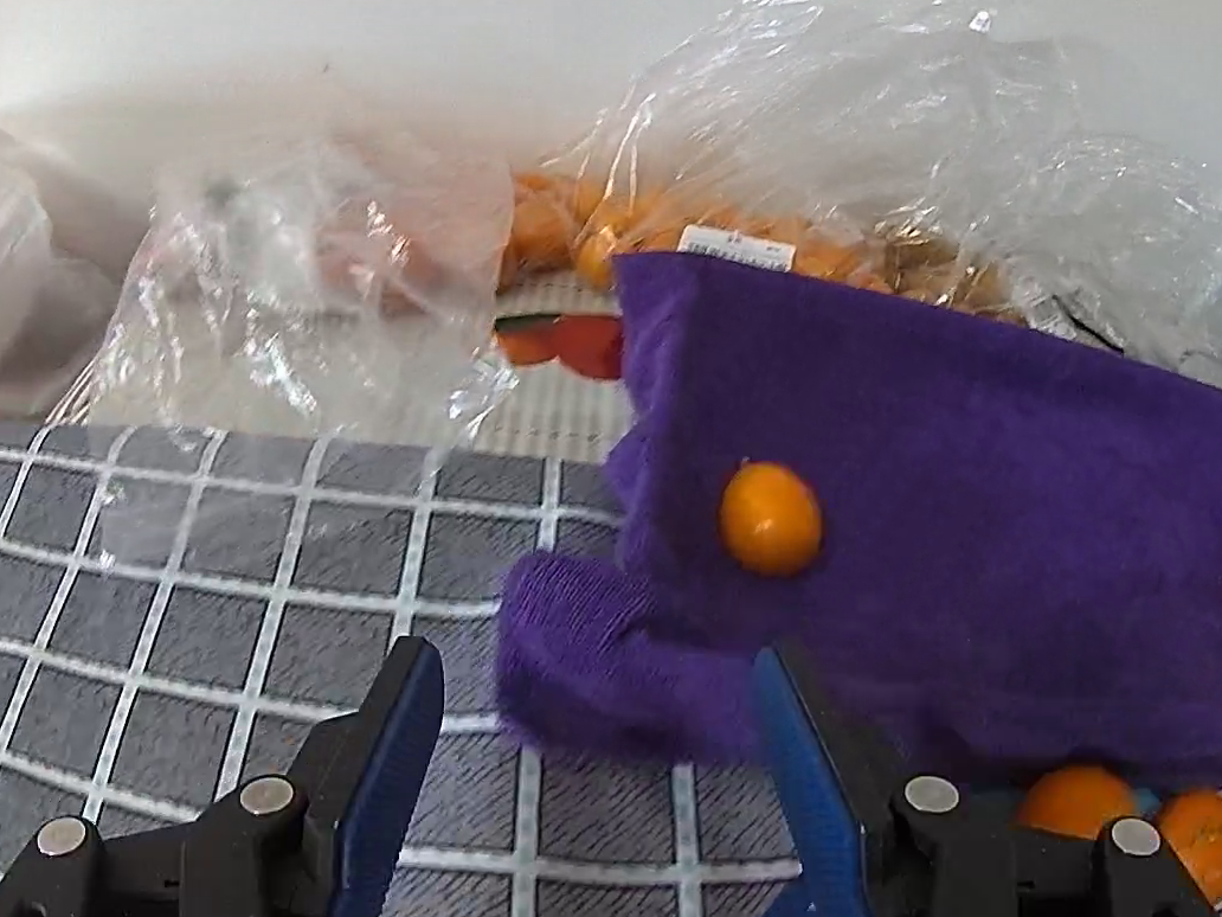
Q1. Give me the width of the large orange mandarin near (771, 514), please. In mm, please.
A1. 32

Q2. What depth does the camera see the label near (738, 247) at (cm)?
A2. 34.1

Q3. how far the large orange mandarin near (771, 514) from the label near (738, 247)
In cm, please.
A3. 17.4

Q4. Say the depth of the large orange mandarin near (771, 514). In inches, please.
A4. 8.6

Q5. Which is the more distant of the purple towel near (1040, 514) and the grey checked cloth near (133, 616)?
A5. purple towel

